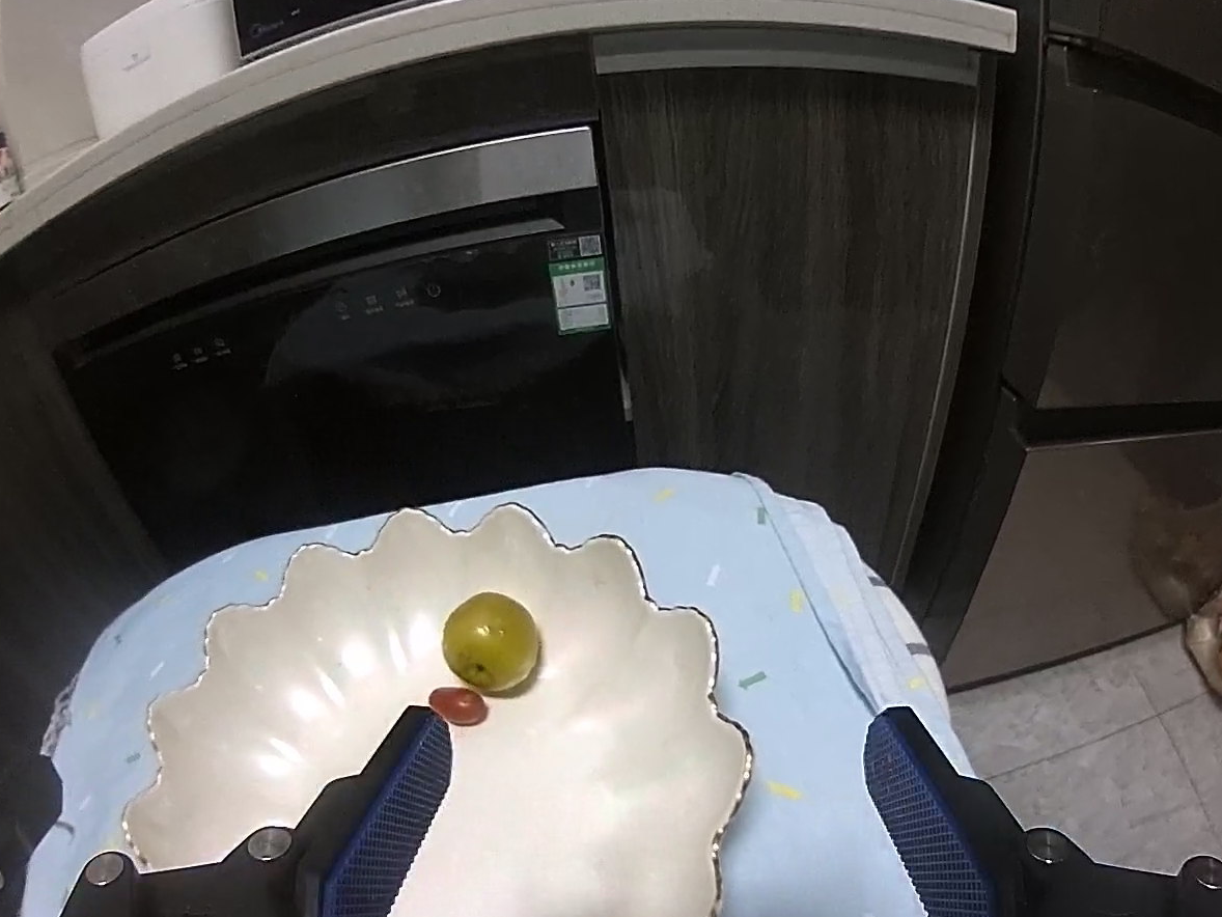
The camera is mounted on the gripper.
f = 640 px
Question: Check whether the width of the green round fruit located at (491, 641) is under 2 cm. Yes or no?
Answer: No.

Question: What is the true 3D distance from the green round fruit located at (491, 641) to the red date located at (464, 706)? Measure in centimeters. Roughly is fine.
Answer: 4 cm.

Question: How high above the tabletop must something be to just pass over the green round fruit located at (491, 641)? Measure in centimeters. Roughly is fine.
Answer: 5 cm.

